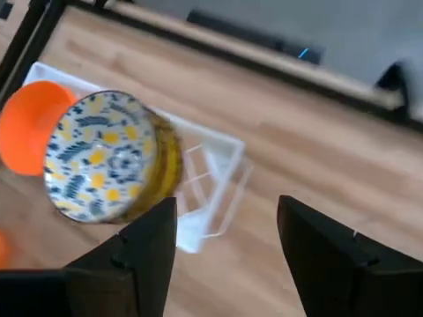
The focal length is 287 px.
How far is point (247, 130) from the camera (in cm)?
48.2
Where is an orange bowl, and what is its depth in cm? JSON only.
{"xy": [27, 123], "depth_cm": 38.1}
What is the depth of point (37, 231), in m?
0.57
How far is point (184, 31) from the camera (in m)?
0.54
